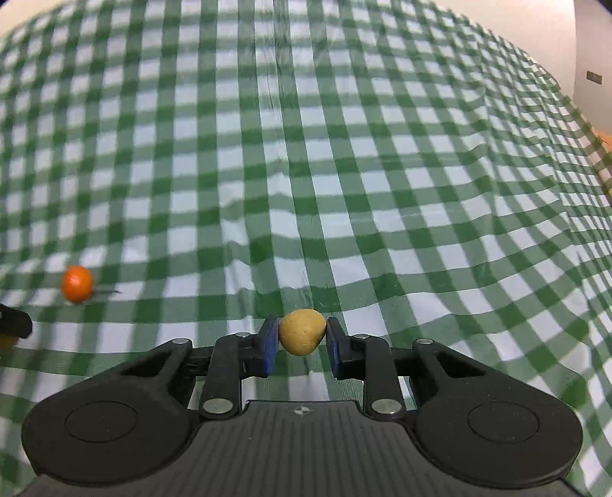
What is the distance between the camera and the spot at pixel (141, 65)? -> approximately 0.311 meters
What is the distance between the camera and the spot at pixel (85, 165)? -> approximately 0.301 meters
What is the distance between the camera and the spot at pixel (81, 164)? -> approximately 0.299 meters
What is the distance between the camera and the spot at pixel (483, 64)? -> approximately 0.432 meters
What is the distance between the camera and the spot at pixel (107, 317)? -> approximately 0.213 meters
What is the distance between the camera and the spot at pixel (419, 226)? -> approximately 0.297 meters
